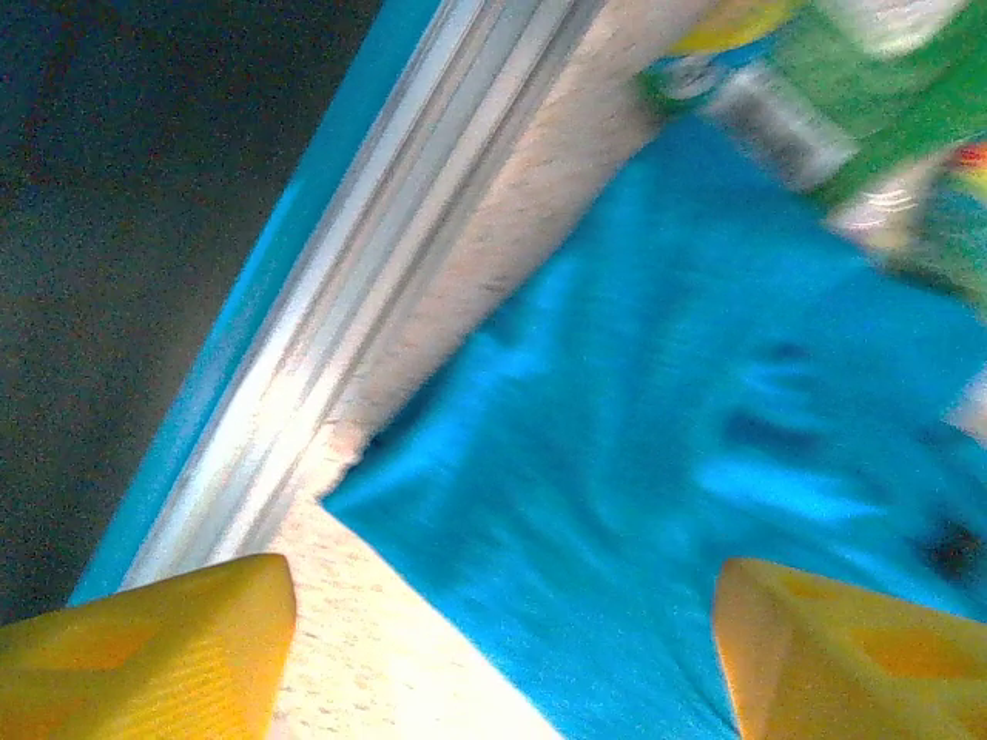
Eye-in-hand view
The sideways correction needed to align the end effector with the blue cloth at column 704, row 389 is 2 inches to the right.
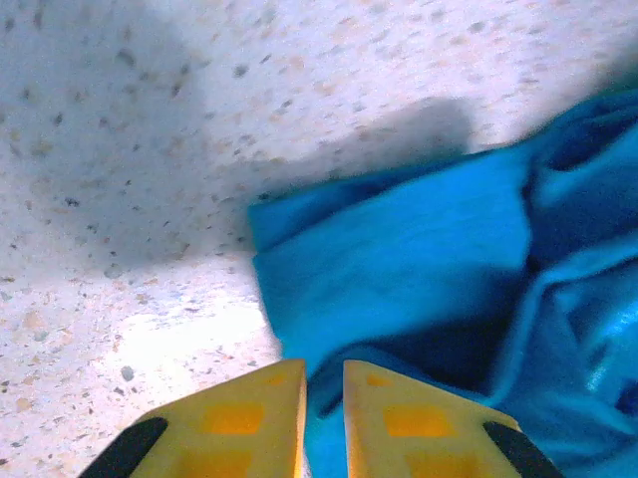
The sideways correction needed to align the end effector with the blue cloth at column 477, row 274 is 2 inches to the right.
